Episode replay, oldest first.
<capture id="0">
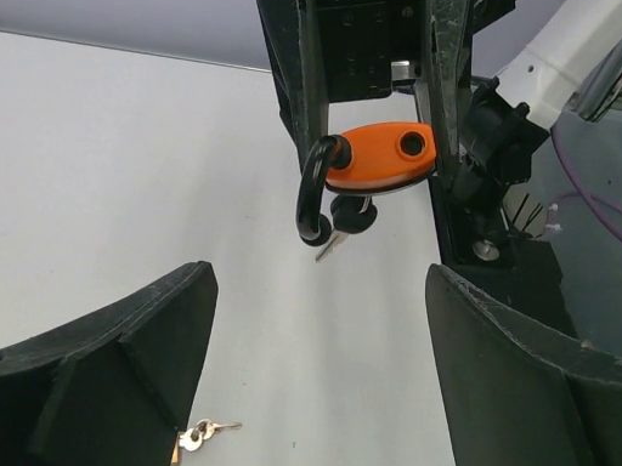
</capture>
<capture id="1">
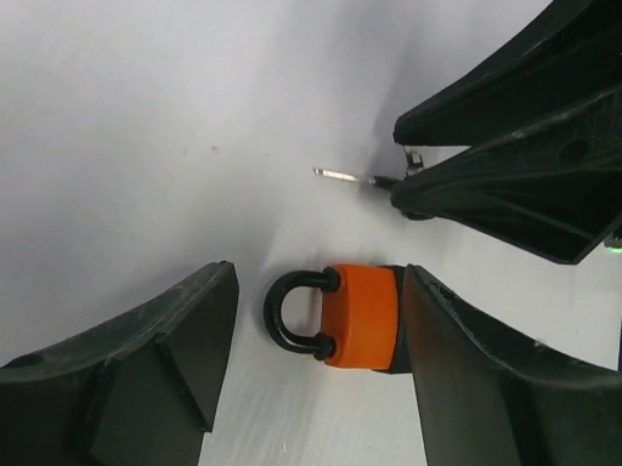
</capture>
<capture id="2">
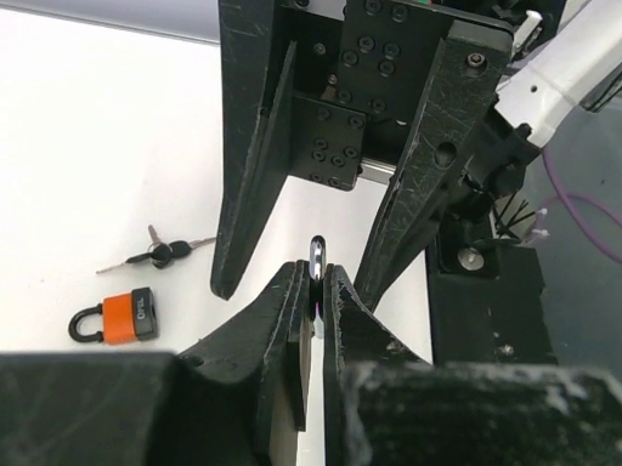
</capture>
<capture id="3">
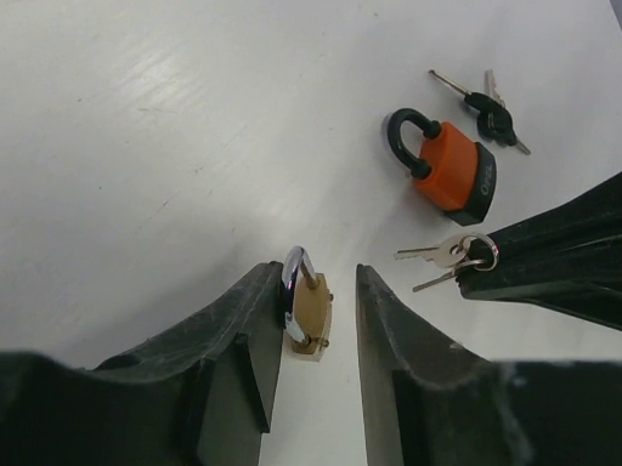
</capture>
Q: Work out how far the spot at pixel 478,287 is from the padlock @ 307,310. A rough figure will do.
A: About 6 cm
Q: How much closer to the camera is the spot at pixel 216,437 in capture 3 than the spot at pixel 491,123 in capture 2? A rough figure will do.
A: 38 cm
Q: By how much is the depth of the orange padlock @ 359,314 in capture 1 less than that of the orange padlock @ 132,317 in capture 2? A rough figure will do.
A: 24 cm
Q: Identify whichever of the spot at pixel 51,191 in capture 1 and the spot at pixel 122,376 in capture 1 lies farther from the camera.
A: The spot at pixel 51,191 in capture 1
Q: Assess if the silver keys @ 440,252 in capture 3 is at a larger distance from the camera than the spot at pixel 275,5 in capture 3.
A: No
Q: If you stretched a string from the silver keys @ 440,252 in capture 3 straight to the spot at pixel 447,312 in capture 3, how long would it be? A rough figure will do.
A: About 10 cm
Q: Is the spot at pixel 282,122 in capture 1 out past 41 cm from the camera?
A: No
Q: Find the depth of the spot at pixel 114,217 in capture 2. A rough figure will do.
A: About 51 cm
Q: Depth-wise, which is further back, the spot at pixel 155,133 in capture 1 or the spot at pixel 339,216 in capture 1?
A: The spot at pixel 339,216 in capture 1
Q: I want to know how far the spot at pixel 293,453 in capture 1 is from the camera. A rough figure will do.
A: About 19 cm
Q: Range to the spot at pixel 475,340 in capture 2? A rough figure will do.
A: About 48 cm
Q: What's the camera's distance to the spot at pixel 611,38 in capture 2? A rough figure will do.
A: About 38 cm
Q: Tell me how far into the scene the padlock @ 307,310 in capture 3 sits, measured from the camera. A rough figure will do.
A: About 18 cm
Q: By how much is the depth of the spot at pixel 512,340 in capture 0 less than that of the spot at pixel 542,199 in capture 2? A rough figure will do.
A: 53 cm
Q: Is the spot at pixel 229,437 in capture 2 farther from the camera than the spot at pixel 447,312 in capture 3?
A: No
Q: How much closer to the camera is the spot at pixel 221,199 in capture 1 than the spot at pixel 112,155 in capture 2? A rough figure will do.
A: 37 cm
